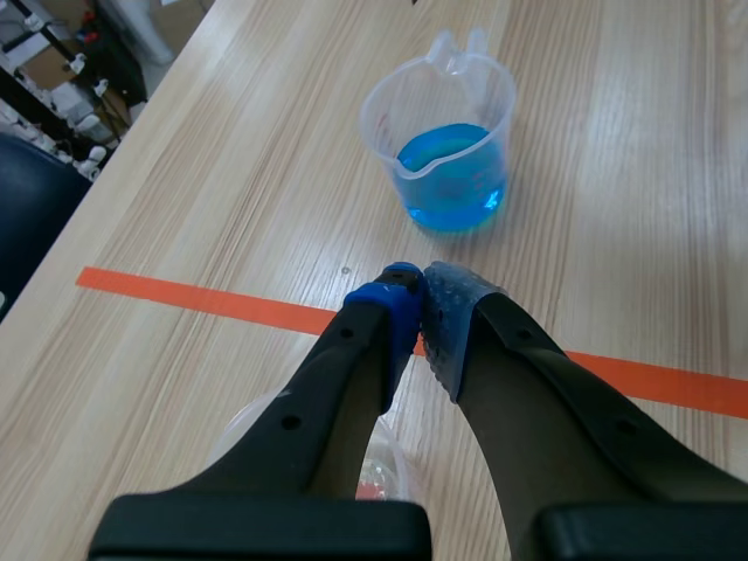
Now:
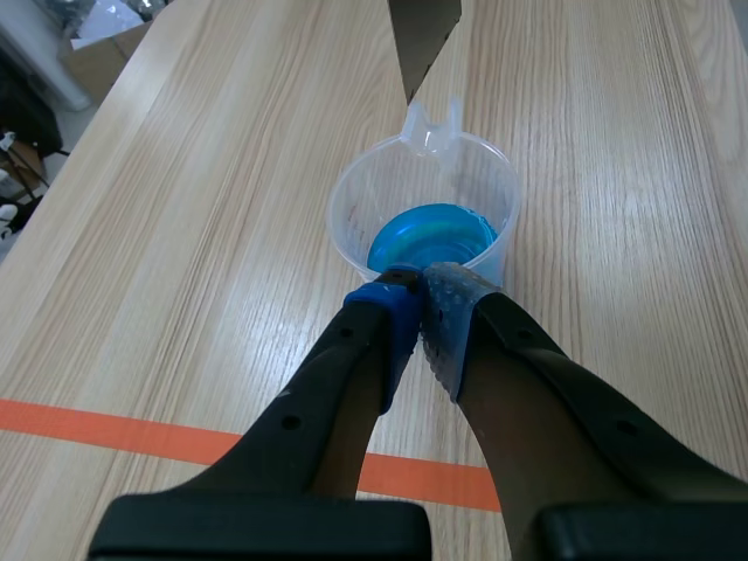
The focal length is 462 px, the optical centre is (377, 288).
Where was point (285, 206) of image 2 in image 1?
[334, 129]
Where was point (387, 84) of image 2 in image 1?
[434, 28]
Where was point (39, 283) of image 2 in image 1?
[131, 185]
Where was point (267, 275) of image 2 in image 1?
[312, 183]
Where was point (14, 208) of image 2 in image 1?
[103, 150]
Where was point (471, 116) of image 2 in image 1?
[505, 56]
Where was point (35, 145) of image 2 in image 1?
[124, 93]
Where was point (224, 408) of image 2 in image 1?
[269, 282]
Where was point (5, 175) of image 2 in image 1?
[96, 121]
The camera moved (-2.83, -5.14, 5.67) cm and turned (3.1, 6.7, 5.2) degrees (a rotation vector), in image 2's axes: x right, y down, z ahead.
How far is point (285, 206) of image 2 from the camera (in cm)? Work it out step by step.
In image 1: (334, 129)
Lens distortion: small
Corrected for the turn = (334, 129) rotated by (-3.1, -6.7, -5.2) degrees = (267, 161)
Shift in y = 161 - 206 = -45 px
Pixels from centre = 161 - 288 = -127 px
Depth = (focal length * move down - pixels from centre * move ahead) / shift = (462 * (-5.14) - (-127) * 5.67) / (-45) = (-2374.68 - (-720.09)) / (-45) = -1654.59 / (-45) = 36.8 cm
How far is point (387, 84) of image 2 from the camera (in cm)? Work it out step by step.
In image 1: (434, 28)
Lens distortion: small
Corrected for the turn = (434, 28) rotated by (-3.1, -6.7, -5.2) degrees = (357, 60)
Shift in x = 357 - 387 = -30 px
Pixels from centre = 357 - 377 = -20 px
Depth = (focal length * move right - pixels from centre * move ahead) / shift = (462 * (-2.83) - (-20) * 5.67) / (-30) = (-1307.46 - (-113.4)) / (-30) = -1194.06 / (-30) = 39.8 cm
